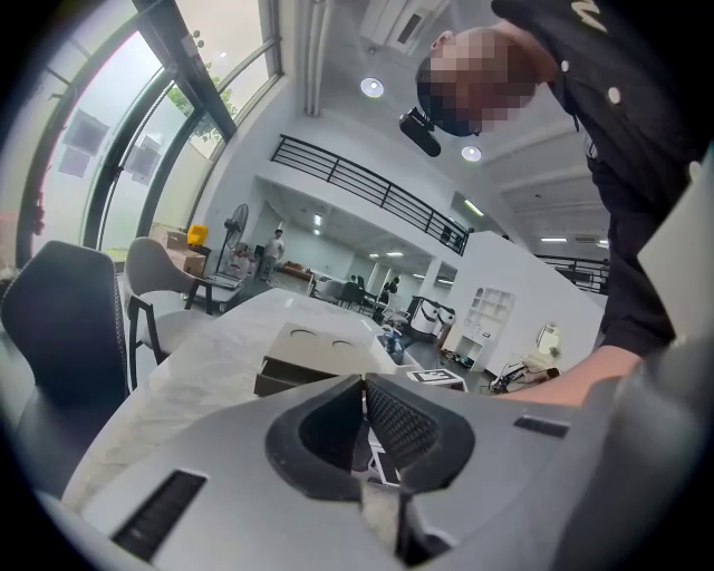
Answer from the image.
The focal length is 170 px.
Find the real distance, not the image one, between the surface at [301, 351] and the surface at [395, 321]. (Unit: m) 3.77 metres
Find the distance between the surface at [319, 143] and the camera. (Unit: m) 3.56 metres
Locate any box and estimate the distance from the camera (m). [318, 351], 0.37 metres
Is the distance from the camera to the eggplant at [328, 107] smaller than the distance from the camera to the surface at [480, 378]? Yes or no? not in this picture
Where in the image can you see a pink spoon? not found
